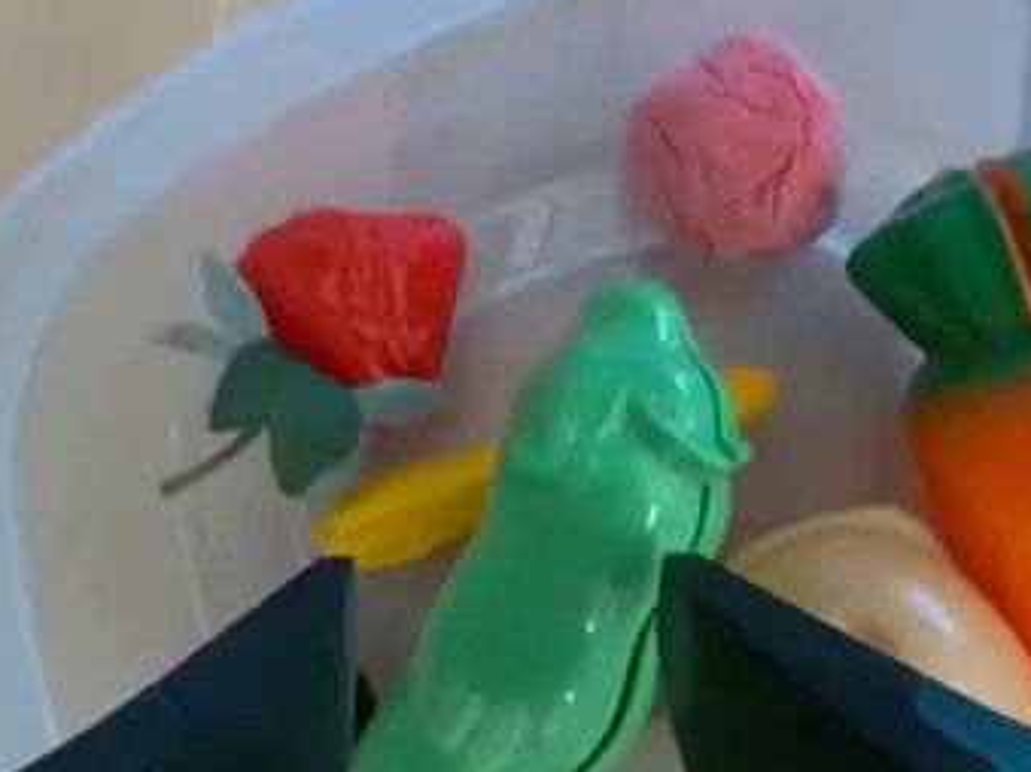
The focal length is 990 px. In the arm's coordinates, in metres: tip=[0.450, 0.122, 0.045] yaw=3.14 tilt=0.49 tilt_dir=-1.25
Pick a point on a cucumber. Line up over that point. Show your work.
Cucumber: pixel (567, 585)
Going straight down, the gripper lands at: (524, 594)
Offset right in the image ≈ 0.005 m
Offset up in the image ≈ 0.001 m
Image right, in the arm's axes = (cos(yaw), sin(yaw)) = (cos(3.14), sin(3.14)) = (-1.000, 0.002)
Image up, in the arm's axes = (-sin(yaw), cos(yaw)) = (-0.002, -1.000)
Move = offset right · image right + offset up · image up = 0.005 · (-1.000, 0.002) + 0.001 · (-0.002, -1.000) = (-0.005, -0.001) m
New position = tip + move = (0.450, 0.122) + (-0.005, -0.001) = (0.445, 0.121) m
Length of the move = √((-0.005)² + (-0.001)²) = 0.005 m
Lined up to begin with (within 0.02 m)? 0.005 < 0.02, so yes
